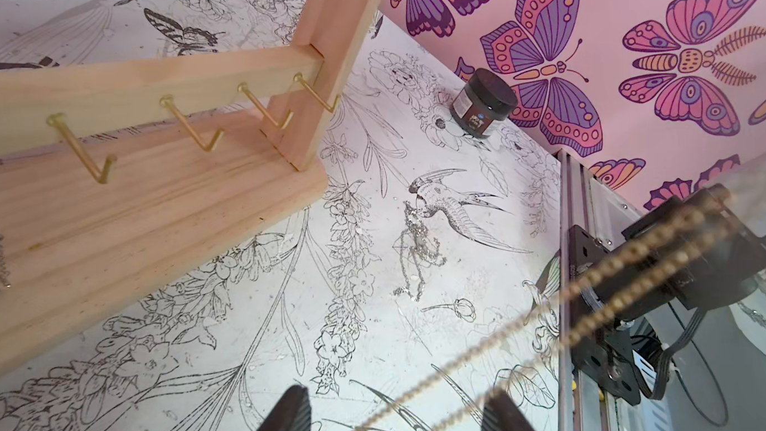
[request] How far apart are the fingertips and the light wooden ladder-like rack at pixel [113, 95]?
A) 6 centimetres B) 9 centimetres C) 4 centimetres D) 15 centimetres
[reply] D) 15 centimetres
